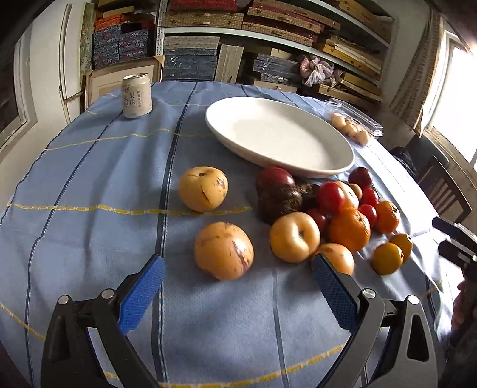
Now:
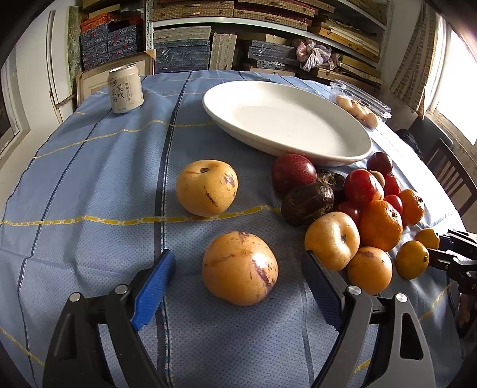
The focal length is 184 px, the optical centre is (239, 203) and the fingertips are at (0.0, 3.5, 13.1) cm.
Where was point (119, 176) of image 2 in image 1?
[129, 174]
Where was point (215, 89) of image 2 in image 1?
[217, 105]
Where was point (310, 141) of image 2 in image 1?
[296, 155]
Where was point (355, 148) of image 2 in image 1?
[337, 163]
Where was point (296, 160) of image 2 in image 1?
[277, 172]
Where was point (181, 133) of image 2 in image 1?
[184, 141]
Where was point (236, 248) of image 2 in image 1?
[220, 232]
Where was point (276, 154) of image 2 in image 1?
[264, 165]
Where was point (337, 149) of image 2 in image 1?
[320, 163]
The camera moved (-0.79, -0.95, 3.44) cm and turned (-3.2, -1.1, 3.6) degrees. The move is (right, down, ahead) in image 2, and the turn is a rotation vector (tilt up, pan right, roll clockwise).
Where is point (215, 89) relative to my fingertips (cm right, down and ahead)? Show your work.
Match in image 1: (217, 105)
Lens distortion: too large to triangulate
Depth by eye ~ 24.6 cm
Right of the camera ~ -3.7 cm
Down from the camera ~ -17.7 cm
From the fingertips = (right, down, depth) - fingertips = (-3.7, -17.7, 24.6) - (0.0, 3.5, 13.1) = (-3.7, -21.2, 11.5) cm
Between the fingers? no
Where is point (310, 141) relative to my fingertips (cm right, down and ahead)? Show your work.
Match in image 1: (296, 155)
Lens distortion: too large to triangulate
Depth by eye ~ 22.5 cm
Right of the camera ~ 9.6 cm
Down from the camera ~ -8.4 cm
From the fingertips = (right, down, depth) - fingertips = (9.6, -8.4, 22.5) - (0.0, 3.5, 13.1) = (9.6, -11.9, 9.4) cm
Between the fingers? no
